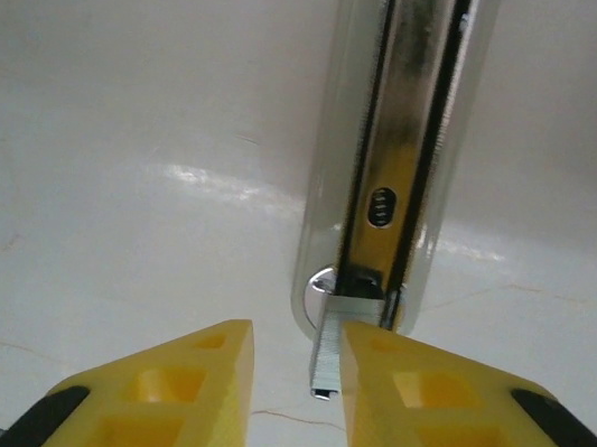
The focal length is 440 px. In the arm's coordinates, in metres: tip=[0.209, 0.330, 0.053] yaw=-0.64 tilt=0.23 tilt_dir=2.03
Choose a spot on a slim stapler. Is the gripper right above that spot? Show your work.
Slim stapler: at (406, 117)
Where the gripper would land: (323, 253)
Error right in the picture ≈ 0.018 m
Error up in the picture ≈ 0.047 m
Picture right, in the arm's axes = (cos(yaw), sin(yaw)) = (cos(-0.64), sin(-0.64)) = (0.802, -0.597)
Picture up, in the arm's axes = (-sin(yaw), cos(yaw)) = (0.597, 0.802)
Move = error right × picture right + error up × picture up = 0.018 × (0.802, -0.597) + 0.047 × (0.597, 0.802) = (0.042, 0.027) m
New position = tip + move = (0.209, 0.330) + (0.042, 0.027) = (0.251, 0.357) m
Distance to move = √(0.042² + 0.027²) = 0.050 m
Lined up (within 0.02 m)? 0.050 ≥ 0.02, so no
